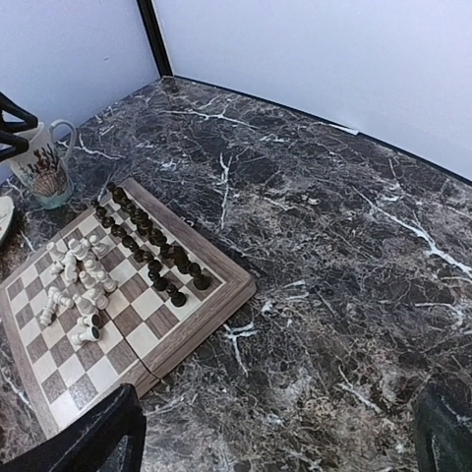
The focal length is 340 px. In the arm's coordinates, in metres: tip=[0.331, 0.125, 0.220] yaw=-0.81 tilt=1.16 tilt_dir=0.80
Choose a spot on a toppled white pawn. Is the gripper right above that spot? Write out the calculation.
Toppled white pawn: at (91, 334)
Spot straight below the gripper: (300, 453)
Offset right in the picture ~ -0.213 m
Offset up in the picture ~ 0.099 m
Picture right, in the arm's axes = (cos(yaw), sin(yaw)) = (cos(-0.81), sin(-0.81)) = (0.689, -0.724)
Picture up, in the arm's axes = (-sin(yaw), cos(yaw)) = (0.724, 0.689)
Move = offset right * picture right + offset up * picture up = -0.213 * (0.689, -0.724) + 0.099 * (0.724, 0.689) = (-0.075, 0.222) m
New position = tip + move = (0.331, 0.125) + (-0.075, 0.222) = (0.256, 0.347) m
Distance to move = sqrt((-0.075)**2 + 0.222**2) = 0.234 m
Lined up (within 0.02 m)? 0.234 >= 0.02, so no
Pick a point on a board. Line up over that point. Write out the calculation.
Board: at (147, 334)
Spot straight below the gripper: (300, 453)
Offset right in the picture ~ -0.152 m
Offset up in the picture ~ 0.109 m
Picture right, in the arm's axes = (cos(yaw), sin(yaw)) = (cos(-0.81), sin(-0.81)) = (0.689, -0.724)
Picture up, in the arm's axes = (-sin(yaw), cos(yaw)) = (0.724, 0.689)
Move = offset right * picture right + offset up * picture up = -0.152 * (0.689, -0.724) + 0.109 * (0.724, 0.689) = (-0.026, 0.185) m
New position = tip + move = (0.331, 0.125) + (-0.026, 0.185) = (0.305, 0.310) m
Distance to move = sqrt((-0.026)**2 + 0.185**2) = 0.187 m
Already lined up (within 0.02 m)? 0.187 >= 0.02, so no
